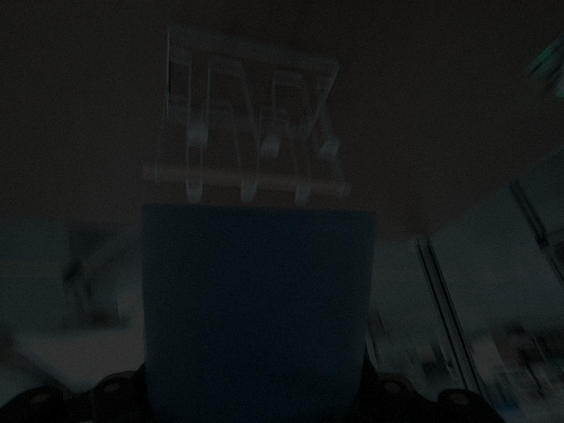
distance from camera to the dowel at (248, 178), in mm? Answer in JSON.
{"result_mm": 397}
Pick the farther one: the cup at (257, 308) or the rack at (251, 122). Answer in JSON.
{"result": "rack"}
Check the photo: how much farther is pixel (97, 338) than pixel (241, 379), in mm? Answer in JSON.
{"result_mm": 1586}
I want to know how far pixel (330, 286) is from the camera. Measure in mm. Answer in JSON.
{"result_mm": 90}
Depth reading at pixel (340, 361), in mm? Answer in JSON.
{"result_mm": 95}
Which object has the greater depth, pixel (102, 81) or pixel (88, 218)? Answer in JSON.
{"result": "pixel (88, 218)"}
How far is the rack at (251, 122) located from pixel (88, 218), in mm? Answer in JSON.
{"result_mm": 440}
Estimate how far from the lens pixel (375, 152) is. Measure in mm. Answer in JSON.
{"result_mm": 657}
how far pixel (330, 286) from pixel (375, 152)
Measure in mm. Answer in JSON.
{"result_mm": 607}
